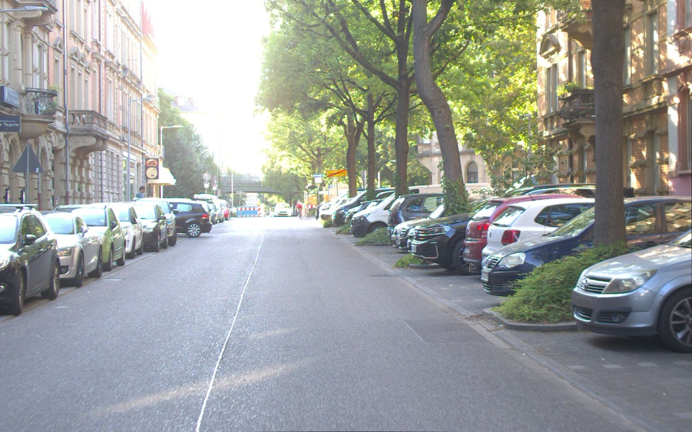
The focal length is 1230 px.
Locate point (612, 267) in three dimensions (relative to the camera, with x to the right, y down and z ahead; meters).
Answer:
(2.77, 0.57, 12.76)

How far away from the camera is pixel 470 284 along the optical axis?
21685 millimetres

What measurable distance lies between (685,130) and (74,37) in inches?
1112

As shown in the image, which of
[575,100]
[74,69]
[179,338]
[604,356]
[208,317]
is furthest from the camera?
[74,69]

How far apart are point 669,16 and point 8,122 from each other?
2020 cm

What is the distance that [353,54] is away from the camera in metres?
42.8

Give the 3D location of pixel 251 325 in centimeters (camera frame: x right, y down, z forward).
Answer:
(-112, 137, 1495)

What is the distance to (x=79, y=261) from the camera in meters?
22.0

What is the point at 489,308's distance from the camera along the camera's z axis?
17.1 meters

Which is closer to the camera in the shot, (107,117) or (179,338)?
(179,338)

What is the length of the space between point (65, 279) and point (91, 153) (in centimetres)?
3568

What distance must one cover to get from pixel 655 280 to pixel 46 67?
37.3 metres

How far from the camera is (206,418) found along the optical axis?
865 centimetres

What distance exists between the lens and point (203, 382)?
10.4 m

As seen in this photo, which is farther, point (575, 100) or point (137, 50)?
point (137, 50)

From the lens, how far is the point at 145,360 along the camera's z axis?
12023 mm

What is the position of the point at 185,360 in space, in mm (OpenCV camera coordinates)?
(-1521, 1418, 11868)

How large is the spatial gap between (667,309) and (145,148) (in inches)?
2653

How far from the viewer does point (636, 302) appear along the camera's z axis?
1161 cm

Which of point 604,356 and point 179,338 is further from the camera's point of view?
point 179,338

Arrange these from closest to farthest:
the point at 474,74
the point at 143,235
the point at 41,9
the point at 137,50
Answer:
the point at 143,235 < the point at 41,9 < the point at 474,74 < the point at 137,50

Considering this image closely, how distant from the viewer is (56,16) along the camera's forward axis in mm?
44281

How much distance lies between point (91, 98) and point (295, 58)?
11319 mm
